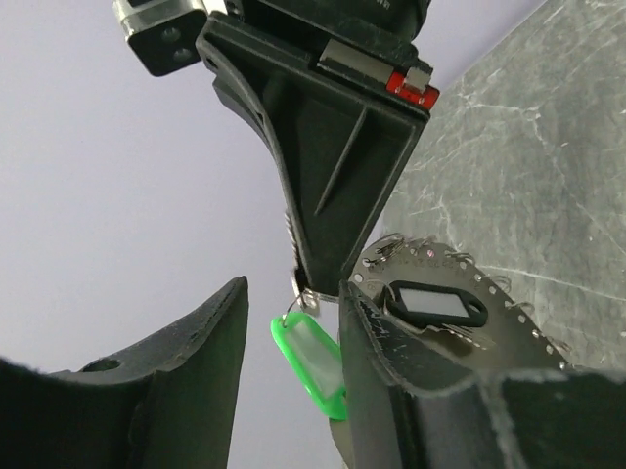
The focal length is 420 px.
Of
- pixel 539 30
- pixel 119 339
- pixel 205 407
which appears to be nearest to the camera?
pixel 205 407

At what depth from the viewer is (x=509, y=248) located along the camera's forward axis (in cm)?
51.1

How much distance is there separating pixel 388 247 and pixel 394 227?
2.018 ft

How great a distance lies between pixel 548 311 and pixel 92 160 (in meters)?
0.704

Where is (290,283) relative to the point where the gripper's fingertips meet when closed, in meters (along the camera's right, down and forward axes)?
(-0.035, 0.071, 0.618)

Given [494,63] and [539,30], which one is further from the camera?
[494,63]

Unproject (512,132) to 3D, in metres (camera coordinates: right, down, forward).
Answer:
(0.272, -0.140, 0.577)

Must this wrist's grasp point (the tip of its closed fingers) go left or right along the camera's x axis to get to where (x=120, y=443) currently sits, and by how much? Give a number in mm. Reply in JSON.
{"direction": "left", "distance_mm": 18}

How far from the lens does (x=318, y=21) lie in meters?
0.164

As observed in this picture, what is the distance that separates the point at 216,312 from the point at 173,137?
0.722m

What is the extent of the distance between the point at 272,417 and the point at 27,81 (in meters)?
0.694

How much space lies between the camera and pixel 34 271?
0.656 m

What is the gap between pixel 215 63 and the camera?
0.182 m

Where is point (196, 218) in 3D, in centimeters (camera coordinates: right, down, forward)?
(-20.5, -2.8, 74.1)

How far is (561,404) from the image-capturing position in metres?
0.032

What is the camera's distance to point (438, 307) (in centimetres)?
18.7

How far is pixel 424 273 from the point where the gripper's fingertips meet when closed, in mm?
82

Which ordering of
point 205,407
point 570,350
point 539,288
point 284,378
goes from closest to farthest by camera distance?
1. point 205,407
2. point 570,350
3. point 539,288
4. point 284,378

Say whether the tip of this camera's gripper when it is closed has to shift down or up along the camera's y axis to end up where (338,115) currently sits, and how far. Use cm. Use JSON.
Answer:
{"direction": "up", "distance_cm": 6.9}

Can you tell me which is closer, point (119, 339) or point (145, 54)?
point (145, 54)

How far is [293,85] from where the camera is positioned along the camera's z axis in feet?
0.581

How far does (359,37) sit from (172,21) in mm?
96

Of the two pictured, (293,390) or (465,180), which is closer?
(465,180)

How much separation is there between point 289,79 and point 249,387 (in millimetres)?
620

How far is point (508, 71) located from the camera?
62.9 cm

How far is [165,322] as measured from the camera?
2.244ft

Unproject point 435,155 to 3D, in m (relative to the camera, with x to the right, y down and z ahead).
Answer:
(0.218, -0.140, 0.752)
